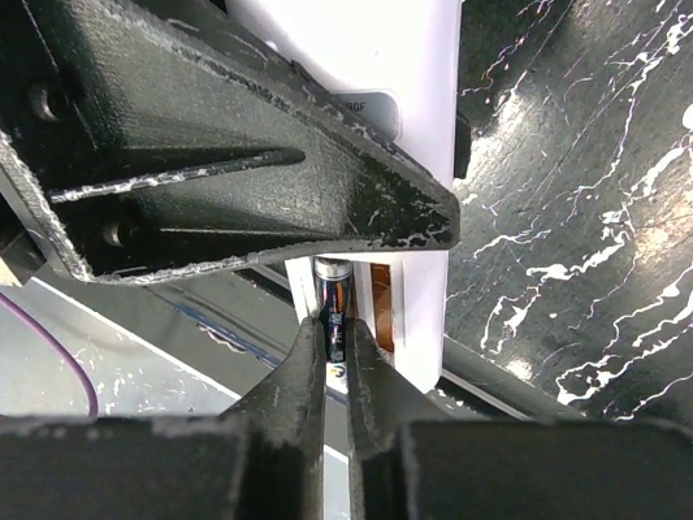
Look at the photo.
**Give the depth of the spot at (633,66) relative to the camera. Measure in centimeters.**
21.5

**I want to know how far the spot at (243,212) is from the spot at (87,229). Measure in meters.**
0.032

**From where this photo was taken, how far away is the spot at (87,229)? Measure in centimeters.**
10.5

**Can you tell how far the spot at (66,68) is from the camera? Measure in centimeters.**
9.3

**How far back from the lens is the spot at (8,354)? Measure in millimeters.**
513

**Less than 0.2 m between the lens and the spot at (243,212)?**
yes

